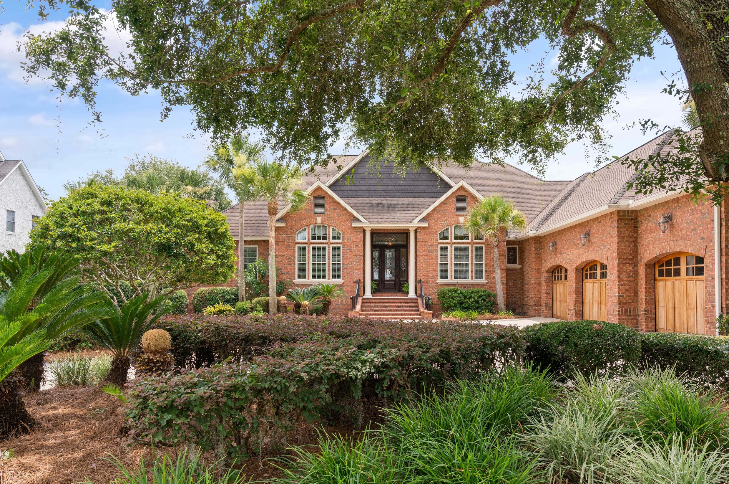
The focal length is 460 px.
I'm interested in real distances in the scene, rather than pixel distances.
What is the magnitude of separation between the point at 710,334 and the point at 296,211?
1550 cm

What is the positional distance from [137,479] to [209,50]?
532cm

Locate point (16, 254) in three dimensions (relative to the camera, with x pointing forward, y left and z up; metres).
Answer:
(6.49, 4.63, -0.18)

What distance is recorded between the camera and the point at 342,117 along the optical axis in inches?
294

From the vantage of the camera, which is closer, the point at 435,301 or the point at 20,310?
the point at 20,310

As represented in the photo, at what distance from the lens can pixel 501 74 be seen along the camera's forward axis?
791cm

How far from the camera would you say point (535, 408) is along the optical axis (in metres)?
3.95

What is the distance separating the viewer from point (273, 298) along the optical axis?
18.4 metres

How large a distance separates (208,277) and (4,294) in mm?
4603

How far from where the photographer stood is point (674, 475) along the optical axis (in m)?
2.77

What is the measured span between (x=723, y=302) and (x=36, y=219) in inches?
574

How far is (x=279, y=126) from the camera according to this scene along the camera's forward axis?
7.47m

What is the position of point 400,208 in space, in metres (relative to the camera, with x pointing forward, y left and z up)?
(21.73, -1.77, 1.57)

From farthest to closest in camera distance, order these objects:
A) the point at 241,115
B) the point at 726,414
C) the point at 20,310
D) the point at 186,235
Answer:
the point at 186,235 > the point at 241,115 > the point at 20,310 > the point at 726,414

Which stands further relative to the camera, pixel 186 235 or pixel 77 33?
pixel 186 235

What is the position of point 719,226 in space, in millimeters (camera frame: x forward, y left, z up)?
(9992, -8167, 369)

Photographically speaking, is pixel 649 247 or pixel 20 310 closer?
pixel 20 310

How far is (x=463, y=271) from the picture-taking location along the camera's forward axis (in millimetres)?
20690

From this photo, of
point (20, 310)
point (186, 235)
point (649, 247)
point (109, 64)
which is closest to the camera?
point (20, 310)

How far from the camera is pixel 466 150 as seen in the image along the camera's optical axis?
26.9ft

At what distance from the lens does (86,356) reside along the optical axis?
357 inches

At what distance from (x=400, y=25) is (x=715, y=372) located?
5.94 meters

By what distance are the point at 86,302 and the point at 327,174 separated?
44.5 ft
